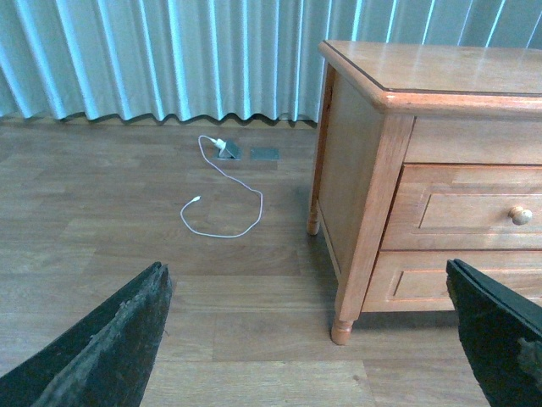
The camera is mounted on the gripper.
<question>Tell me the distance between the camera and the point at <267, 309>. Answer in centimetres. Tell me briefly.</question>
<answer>I'd say 76.5 centimetres.</answer>
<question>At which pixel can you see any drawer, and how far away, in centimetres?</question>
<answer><474, 212>, 49.3 centimetres</answer>
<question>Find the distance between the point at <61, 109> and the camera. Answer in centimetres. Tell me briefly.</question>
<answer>Estimated at 169.0 centimetres.</answer>
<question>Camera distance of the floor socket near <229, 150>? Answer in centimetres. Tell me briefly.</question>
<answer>Around 147.6 centimetres.</answer>
